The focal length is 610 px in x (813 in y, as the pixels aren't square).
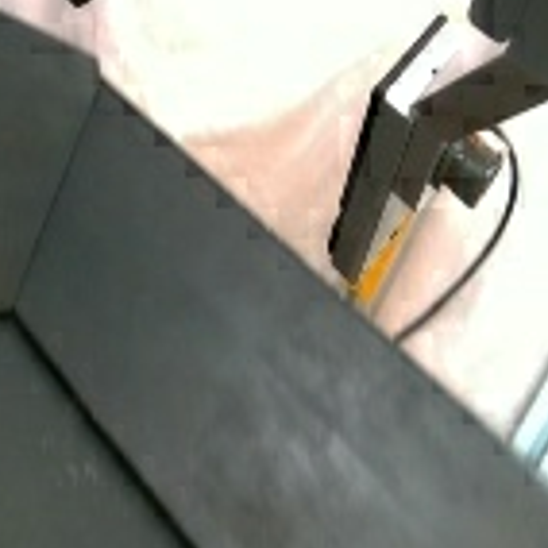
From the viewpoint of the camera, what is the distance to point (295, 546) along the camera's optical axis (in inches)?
17.06

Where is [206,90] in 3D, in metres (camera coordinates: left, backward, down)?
(0.076, -0.667, -0.154)

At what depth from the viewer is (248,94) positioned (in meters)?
0.65

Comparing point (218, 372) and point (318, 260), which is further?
point (318, 260)

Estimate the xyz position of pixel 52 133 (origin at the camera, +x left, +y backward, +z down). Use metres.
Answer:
(0.211, -0.548, -0.101)

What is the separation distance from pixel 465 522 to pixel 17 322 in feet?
1.19

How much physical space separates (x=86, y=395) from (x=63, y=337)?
46 millimetres

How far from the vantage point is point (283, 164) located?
2.049 feet

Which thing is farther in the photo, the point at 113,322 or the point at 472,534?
the point at 113,322

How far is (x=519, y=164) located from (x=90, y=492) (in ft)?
1.38

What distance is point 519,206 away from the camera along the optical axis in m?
0.57

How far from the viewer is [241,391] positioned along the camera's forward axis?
1.575 ft

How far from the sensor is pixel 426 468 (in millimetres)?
471

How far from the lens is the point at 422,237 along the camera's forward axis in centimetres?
60.7

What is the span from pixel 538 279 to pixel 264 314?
23.9 centimetres

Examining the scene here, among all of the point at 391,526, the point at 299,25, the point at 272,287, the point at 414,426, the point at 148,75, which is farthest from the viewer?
the point at 148,75

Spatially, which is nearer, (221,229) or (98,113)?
(221,229)

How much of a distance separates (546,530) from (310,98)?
0.34m

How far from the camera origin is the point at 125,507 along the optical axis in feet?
1.39

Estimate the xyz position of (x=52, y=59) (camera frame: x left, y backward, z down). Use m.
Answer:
(0.215, -0.554, -0.156)

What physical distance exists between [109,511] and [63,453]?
4.7 centimetres

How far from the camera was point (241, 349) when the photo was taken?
0.50m

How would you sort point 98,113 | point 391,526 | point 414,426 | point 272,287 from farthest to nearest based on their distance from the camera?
point 98,113, point 272,287, point 414,426, point 391,526
